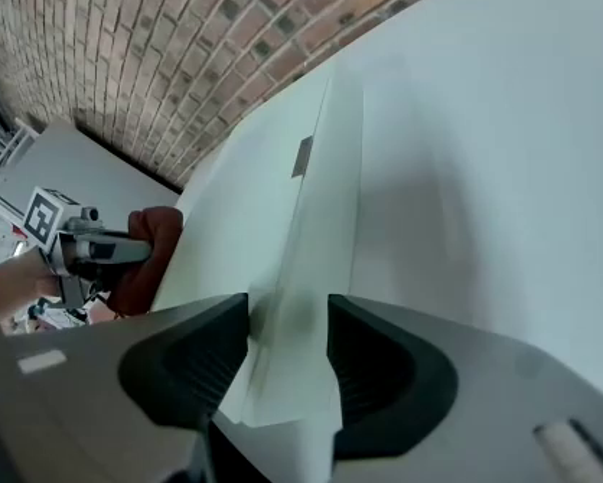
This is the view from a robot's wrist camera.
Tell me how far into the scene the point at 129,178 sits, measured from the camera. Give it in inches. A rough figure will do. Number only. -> 36
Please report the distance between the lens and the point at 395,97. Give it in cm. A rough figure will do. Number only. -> 19
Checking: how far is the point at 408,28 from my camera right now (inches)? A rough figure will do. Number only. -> 8
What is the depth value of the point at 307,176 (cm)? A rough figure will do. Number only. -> 12
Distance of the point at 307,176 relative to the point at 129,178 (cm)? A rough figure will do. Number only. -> 123
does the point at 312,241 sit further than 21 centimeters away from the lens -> No
